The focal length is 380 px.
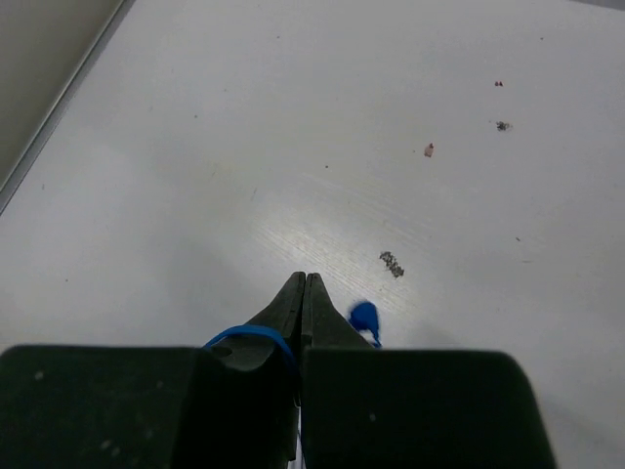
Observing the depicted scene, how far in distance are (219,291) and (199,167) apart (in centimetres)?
15.6

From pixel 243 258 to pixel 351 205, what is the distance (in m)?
0.130

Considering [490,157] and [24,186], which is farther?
[24,186]

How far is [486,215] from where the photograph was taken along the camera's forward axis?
34.8cm

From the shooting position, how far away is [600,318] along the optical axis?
11.87 inches

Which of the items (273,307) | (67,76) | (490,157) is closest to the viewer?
(273,307)

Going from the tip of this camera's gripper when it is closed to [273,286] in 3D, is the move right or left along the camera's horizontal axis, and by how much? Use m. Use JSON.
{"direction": "left", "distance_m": 0.043}

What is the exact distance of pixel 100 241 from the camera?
492 millimetres

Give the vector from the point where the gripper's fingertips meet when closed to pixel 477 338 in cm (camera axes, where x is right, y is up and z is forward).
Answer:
(13.9, -7.2, 17.7)

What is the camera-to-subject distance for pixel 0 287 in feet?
1.744

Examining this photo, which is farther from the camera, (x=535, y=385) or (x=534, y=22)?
(x=534, y=22)

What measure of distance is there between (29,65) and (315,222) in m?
0.540

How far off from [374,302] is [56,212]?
18.26 inches

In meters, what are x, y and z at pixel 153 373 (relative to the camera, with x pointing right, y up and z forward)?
(-0.014, -0.012, 0.032)

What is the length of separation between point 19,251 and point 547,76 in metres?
0.689

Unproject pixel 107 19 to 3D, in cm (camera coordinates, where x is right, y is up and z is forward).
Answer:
(-34.0, 33.9, 60.4)

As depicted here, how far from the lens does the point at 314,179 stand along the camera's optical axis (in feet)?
1.355

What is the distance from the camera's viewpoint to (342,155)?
409 millimetres

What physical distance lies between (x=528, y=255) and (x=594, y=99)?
0.155 meters

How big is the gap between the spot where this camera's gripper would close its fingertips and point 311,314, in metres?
0.050

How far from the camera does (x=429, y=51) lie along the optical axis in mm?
405

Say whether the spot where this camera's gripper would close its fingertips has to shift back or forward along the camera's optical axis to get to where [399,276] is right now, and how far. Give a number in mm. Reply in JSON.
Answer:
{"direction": "forward", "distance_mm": 211}

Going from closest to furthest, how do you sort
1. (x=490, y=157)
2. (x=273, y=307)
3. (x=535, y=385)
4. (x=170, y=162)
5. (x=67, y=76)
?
1. (x=273, y=307)
2. (x=535, y=385)
3. (x=490, y=157)
4. (x=170, y=162)
5. (x=67, y=76)

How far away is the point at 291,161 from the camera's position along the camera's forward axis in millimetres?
427

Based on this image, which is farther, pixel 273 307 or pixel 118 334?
pixel 118 334

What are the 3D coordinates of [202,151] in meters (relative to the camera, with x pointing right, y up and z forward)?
(-0.146, 0.098, 0.471)

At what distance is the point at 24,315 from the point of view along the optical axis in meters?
0.505
